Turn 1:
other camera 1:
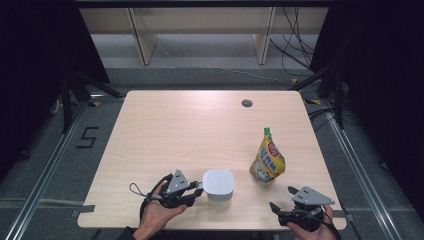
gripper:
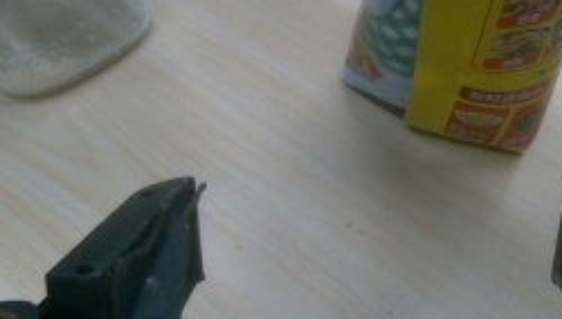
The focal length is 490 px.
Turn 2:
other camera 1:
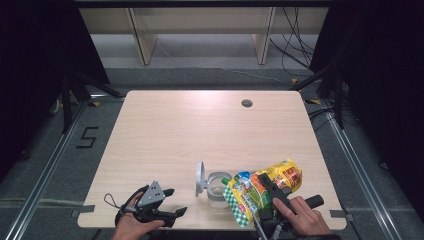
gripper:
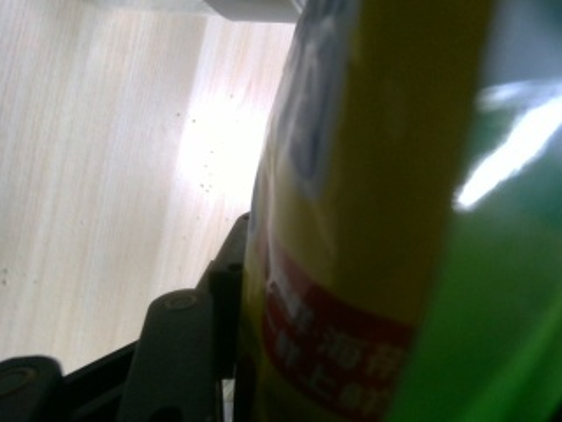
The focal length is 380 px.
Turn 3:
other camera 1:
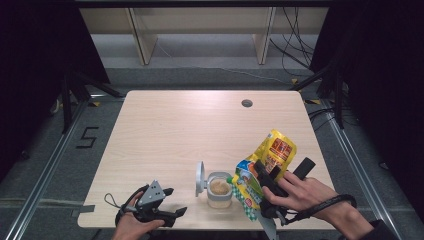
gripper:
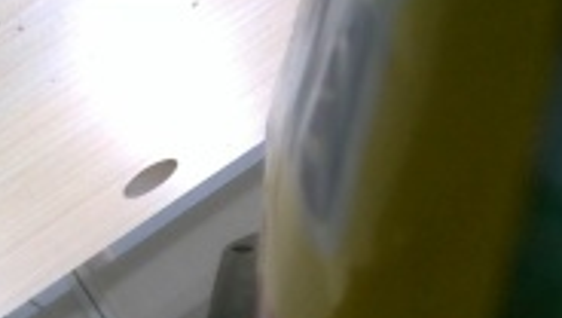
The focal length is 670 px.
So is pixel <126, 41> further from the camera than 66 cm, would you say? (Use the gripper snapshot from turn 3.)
no
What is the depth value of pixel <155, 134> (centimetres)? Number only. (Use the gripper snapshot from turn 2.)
23.0
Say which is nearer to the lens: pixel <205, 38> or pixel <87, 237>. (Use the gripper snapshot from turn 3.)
pixel <205, 38>
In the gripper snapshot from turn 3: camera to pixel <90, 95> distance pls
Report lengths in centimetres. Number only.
38.0
